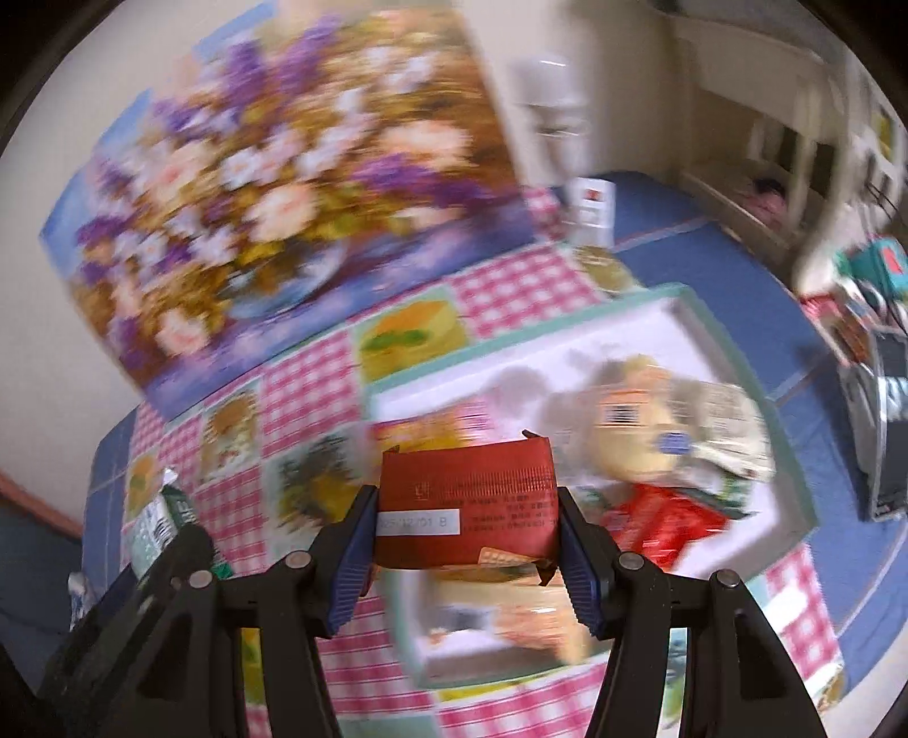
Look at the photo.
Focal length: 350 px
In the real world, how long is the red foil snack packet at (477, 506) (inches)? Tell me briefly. Around 2.2 inches, longest side.
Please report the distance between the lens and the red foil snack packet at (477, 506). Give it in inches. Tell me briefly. Estimated at 3.9 inches.
